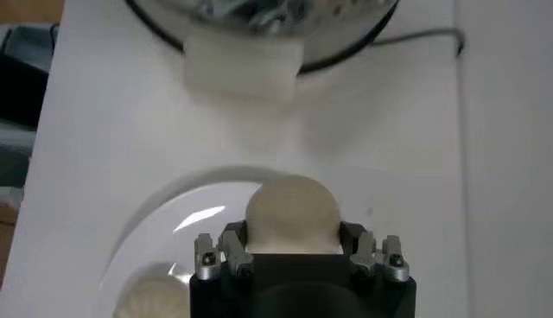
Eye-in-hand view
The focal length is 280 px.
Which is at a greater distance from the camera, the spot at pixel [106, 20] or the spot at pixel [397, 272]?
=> The farther one is the spot at pixel [106, 20].
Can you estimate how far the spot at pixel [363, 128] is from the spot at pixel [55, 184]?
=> About 42.3 centimetres apart.
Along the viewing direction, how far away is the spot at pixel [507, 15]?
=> Approximately 37.7 centimetres.
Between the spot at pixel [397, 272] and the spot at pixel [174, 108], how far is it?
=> It comes to 34.8 centimetres.
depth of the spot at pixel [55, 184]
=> 36.0 centimetres from the camera.
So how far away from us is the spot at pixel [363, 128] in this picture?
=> 41.9 centimetres or so.
